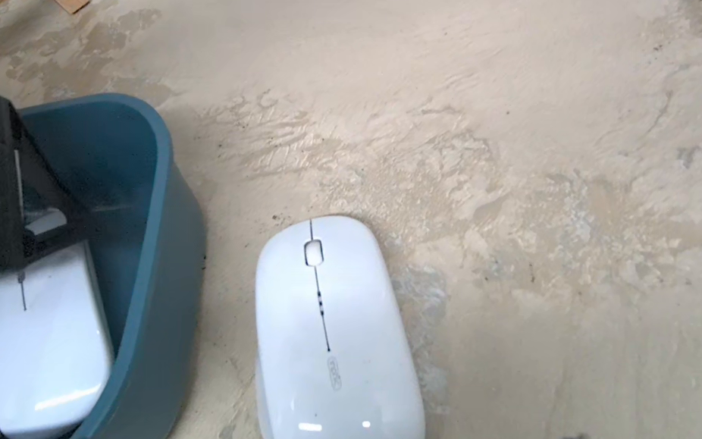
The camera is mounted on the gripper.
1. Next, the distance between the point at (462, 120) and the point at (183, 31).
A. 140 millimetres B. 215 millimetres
B
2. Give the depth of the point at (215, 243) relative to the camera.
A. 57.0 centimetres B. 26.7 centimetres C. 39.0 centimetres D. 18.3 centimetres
B
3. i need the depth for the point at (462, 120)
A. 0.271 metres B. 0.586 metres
A
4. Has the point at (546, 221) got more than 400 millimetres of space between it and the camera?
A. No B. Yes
A
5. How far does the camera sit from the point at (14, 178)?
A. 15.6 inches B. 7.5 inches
B
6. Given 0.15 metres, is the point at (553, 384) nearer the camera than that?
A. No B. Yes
A
